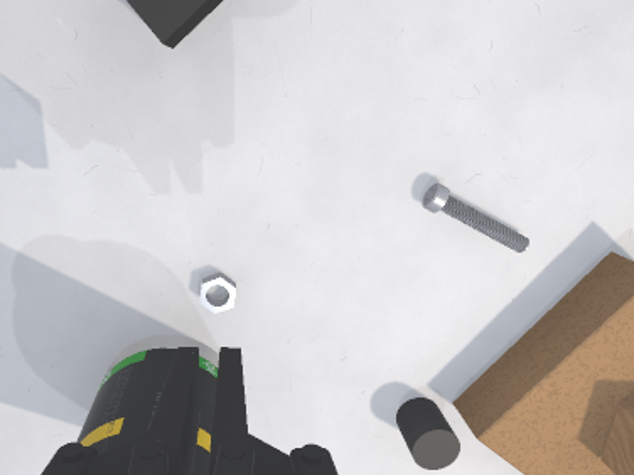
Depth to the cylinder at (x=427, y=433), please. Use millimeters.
I'd estimate 269 mm.
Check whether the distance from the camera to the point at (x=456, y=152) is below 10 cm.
No.
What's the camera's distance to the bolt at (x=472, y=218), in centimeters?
Approximately 27 cm.
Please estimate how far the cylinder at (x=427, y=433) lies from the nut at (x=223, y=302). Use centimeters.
It's about 12 cm.
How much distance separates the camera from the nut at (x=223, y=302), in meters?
I'd say 0.26 m.
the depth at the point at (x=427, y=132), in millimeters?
262 mm.
